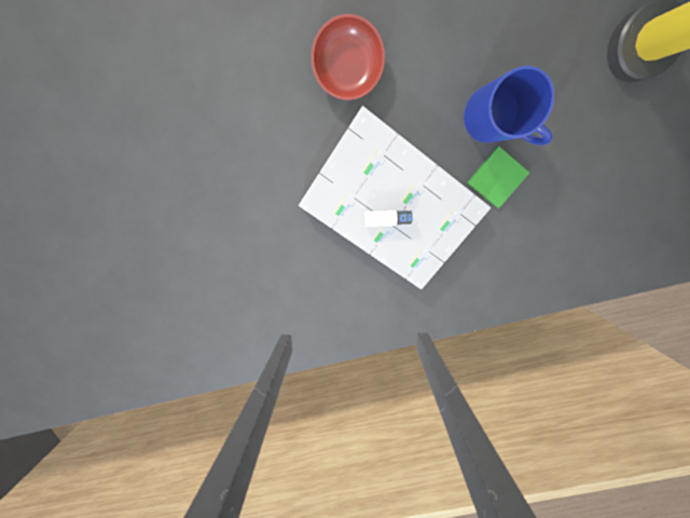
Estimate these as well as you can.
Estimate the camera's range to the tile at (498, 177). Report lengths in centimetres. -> Approximately 44.4cm
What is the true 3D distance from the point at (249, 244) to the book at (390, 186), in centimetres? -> Approximately 25.1cm
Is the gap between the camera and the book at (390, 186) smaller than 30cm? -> No
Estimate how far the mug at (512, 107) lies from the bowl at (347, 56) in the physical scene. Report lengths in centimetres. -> Approximately 24.7cm
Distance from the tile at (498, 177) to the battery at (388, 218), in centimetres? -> Approximately 18.8cm
